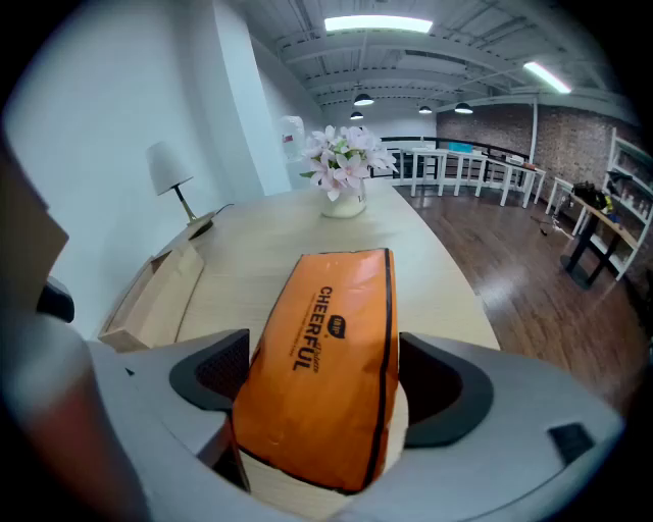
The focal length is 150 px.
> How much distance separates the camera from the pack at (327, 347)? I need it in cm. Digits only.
8.0
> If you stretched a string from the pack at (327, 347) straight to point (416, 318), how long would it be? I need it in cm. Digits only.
11.4
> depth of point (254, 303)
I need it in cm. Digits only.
19.9
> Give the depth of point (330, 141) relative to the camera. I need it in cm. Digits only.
25.8
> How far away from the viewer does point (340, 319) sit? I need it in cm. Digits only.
9.2
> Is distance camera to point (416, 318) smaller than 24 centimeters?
Yep
